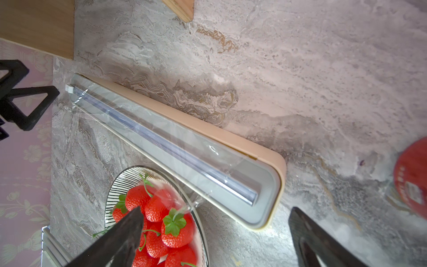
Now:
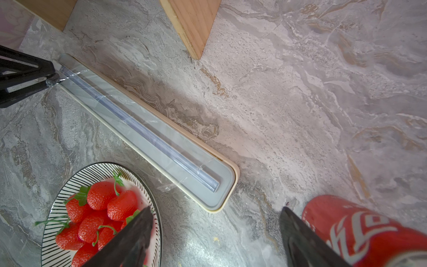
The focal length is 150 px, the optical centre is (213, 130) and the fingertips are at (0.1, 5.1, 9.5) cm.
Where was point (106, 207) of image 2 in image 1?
[143, 210]
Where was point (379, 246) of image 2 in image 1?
out of view
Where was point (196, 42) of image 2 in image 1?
[183, 0]
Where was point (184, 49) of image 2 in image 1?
[173, 16]
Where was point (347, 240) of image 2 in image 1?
out of view
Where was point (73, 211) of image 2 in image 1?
[118, 219]
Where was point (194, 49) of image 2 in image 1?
[183, 10]
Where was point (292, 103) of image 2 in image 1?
[335, 13]
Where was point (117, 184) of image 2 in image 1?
[148, 186]
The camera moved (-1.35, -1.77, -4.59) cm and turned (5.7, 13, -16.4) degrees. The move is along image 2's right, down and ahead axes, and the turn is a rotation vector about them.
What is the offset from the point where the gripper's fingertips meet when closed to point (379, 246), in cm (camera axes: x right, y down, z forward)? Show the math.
Same point in image 1: out of view, so can't triangulate
Depth ≈ 8.7 cm
Right of the camera ≈ 9.7 cm
Down from the camera ≈ 6.3 cm
From the fingertips = (right, down, depth) - fingertips = (9.7, 6.3, 8.7) - (0.1, 5.1, 9.5) = (9.6, 1.2, -0.8) cm
Is that point where the fingertips would close? no
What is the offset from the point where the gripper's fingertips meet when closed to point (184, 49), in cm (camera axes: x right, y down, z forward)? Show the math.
Same point in image 1: (173, 16)
Lens distortion: small
With the camera's turn undone = (173, 16) rotated by (-5.7, -13, 16.4) degrees = (171, 21)
Shift in y = 21 - 49 = -28 px
Pixels from centre = 21 - 130 = -109 px
Depth = (focal length × move down - pixels from centre × move ahead) / shift = (150 × (-1.77) - (-109) × (-4.59)) / (-28) = (-265.5 - 500.31) / (-28) = -765.81 / (-28) = 27.4 cm
Right of the camera ≈ -5.4 cm
Down from the camera ≈ -14.0 cm
From the fingertips = (right, down, depth) - fingertips = (-5.4, -14.0, 27.4) - (0.1, 5.1, 9.5) = (-5.5, -19.1, 17.9) cm
Is that point where the fingertips would close? no
